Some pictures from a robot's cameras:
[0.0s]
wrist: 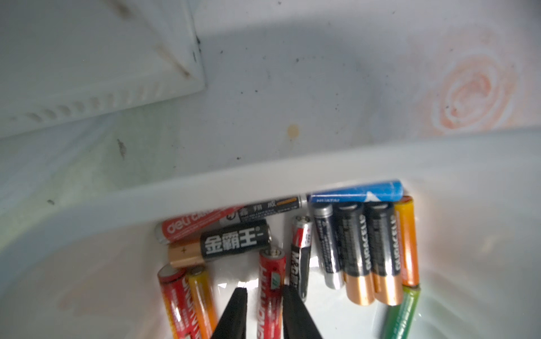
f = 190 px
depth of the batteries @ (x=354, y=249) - 0.087 m
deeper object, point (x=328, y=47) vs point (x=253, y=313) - Point (x=253, y=313)
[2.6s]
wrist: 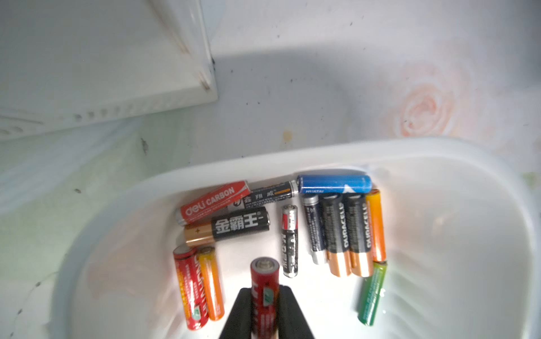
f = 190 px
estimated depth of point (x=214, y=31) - 0.100 m
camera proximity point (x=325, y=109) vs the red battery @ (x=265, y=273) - The red battery @ (x=265, y=273)
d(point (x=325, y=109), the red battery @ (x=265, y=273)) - 0.089 m
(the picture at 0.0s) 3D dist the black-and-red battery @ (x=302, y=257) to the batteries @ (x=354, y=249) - 0.024 m
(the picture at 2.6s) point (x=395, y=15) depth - 0.107 m
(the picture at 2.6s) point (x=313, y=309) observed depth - 0.131 m
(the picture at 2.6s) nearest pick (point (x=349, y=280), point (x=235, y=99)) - Point (x=235, y=99)
